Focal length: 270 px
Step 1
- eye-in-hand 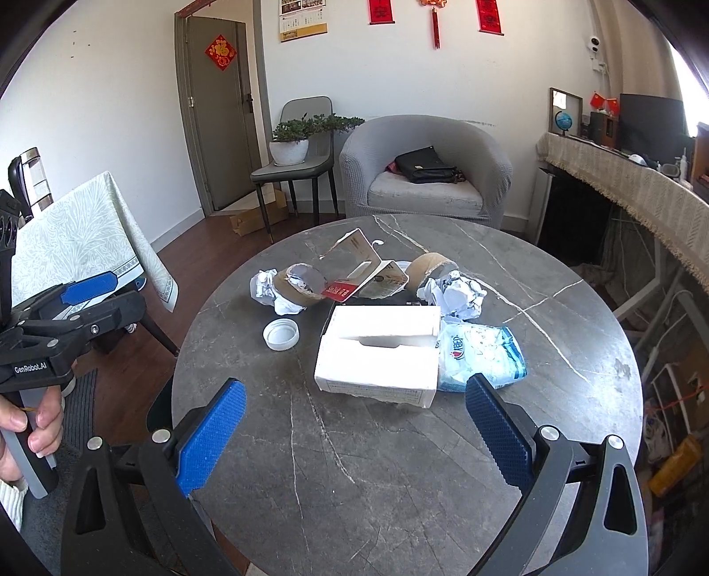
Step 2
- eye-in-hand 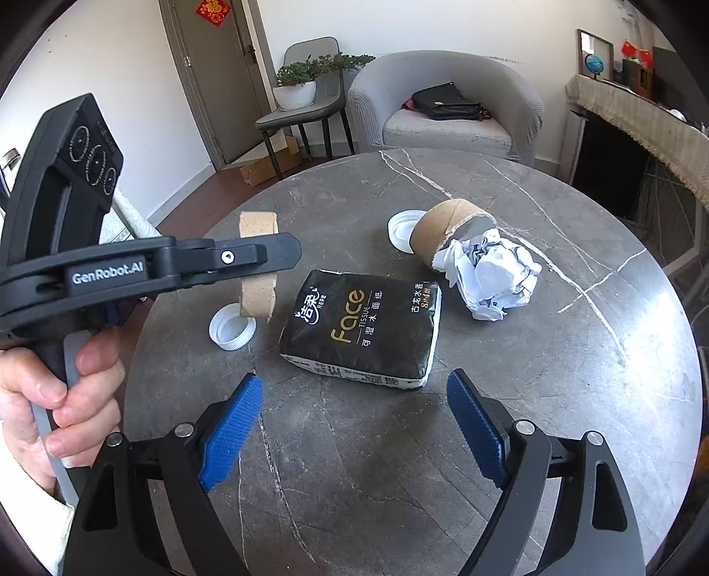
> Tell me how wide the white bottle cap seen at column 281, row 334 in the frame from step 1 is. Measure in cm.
3.3 cm
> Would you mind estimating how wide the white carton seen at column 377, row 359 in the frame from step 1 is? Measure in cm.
7.5 cm
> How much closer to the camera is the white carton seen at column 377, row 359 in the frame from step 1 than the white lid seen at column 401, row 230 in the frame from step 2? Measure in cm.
3.3 cm
